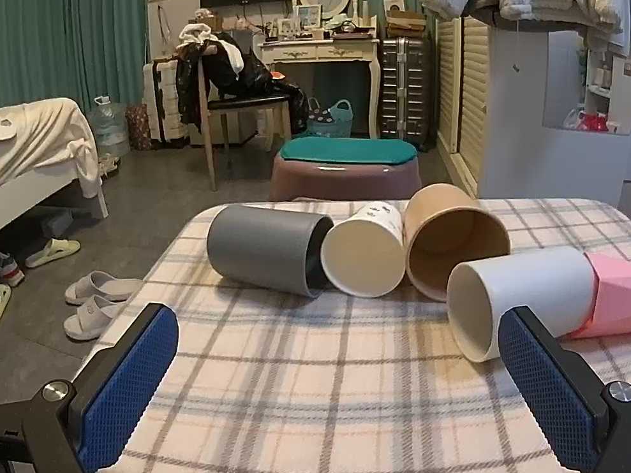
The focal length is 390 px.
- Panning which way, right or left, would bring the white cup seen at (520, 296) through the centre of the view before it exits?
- Right
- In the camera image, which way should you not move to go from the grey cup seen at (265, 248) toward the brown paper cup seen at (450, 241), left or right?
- Left
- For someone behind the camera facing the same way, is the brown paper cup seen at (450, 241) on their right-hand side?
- Yes
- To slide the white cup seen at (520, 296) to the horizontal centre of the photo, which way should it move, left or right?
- Left
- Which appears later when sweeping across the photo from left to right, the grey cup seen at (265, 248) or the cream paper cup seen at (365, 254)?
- The cream paper cup
